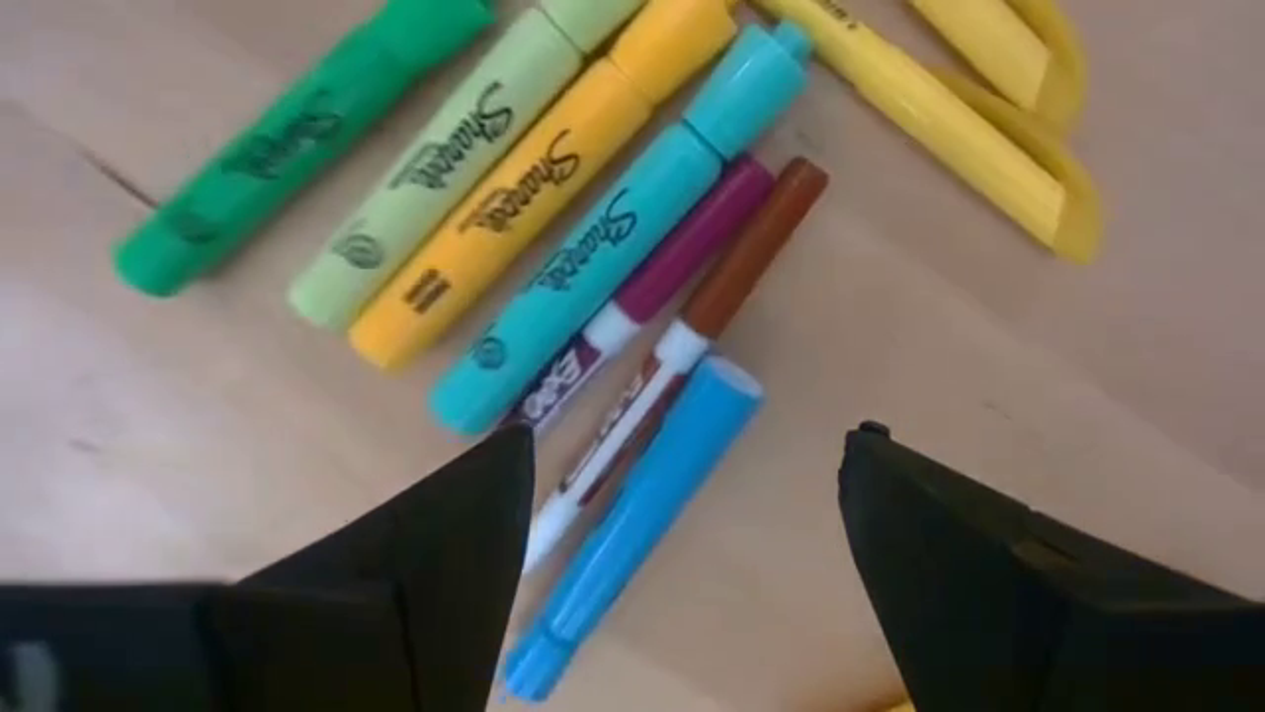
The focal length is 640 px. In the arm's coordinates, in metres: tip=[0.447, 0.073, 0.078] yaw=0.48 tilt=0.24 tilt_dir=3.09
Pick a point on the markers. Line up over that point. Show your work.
Markers: pixel (574, 258)
Spot straight below the gripper: (724, 383)
Gap right in the image ≈ -0.036 m
Gap up in the image ≈ 0.031 m
Image right, in the arm's axes = (cos(yaw), sin(yaw)) = (cos(0.48), sin(0.48)) = (0.887, 0.462)
Image up, in the arm's axes = (-sin(yaw), cos(yaw)) = (-0.462, 0.887)
Move = gap right · image right + gap up · image up = -0.036 · (0.887, 0.462) + 0.031 · (-0.462, 0.887) = (-0.046, 0.011) m
Target = tip + move = (0.447, 0.073) + (-0.046, 0.011) = (0.401, 0.084) m
Length of the move = √((-0.046)² + 0.011²) = 0.047 m
Already lined up (within 0.02 m)? 0.047 ≥ 0.02, so no
